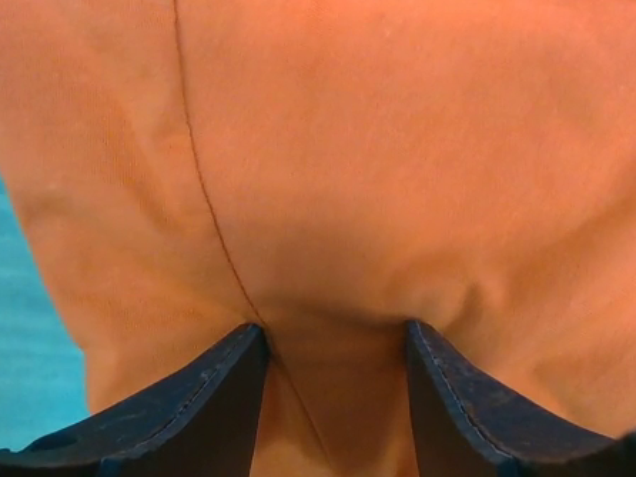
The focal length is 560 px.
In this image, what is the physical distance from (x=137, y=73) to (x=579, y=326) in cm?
12.9

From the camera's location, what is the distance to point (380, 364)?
0.147 meters

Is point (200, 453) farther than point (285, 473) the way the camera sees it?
No

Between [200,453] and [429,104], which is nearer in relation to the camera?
[200,453]

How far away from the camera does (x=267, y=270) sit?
0.143 meters

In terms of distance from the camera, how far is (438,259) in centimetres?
14.1

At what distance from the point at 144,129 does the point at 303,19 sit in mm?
47

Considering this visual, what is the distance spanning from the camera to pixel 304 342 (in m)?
0.147

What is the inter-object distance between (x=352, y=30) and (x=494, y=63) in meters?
0.036

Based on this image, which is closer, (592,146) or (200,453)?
(200,453)

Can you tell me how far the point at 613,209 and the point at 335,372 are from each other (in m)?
0.085

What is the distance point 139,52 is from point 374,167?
6.3 centimetres

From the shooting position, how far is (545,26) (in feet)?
0.448

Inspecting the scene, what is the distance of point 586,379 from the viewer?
0.141m

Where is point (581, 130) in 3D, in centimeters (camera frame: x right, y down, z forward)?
(6.7, -2.8, 14.0)

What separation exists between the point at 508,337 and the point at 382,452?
0.046 meters

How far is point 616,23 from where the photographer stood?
137mm

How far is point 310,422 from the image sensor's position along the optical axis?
149 millimetres

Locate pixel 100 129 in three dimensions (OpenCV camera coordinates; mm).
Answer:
(-53, -26, 141)

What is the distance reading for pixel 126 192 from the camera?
141 millimetres

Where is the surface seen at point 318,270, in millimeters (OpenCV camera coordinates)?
(0, 8, 141)
